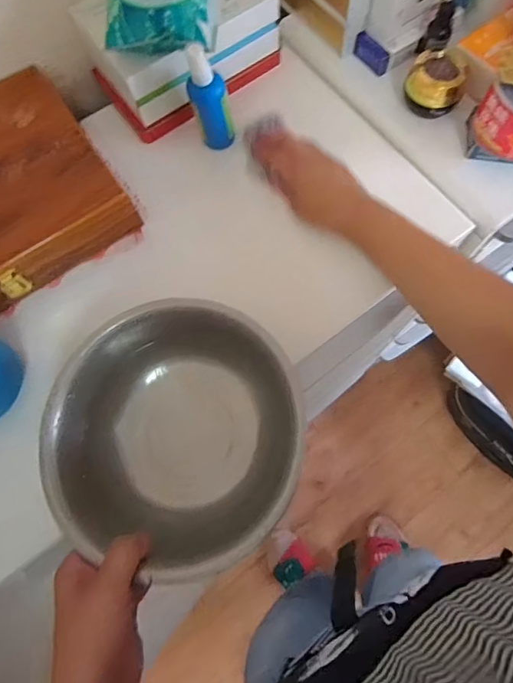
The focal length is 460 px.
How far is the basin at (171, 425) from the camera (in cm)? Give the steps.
Endpoints: (167, 300), (167, 585)
Real size ≈ 24.1 cm
Size in pixels = 585 - 300 = 285 px
Depth = focal length × real size / size in pixels = 460 × 24.1 / 285 = 38.9 cm
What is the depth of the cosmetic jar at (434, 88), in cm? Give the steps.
Endpoints: (434, 50), (434, 118)
Real size ≈ 7.8 cm
Size in pixels = 118 - 50 = 68 px
Depth = focal length × real size / size in pixels = 460 × 7.8 / 68 = 52.8 cm
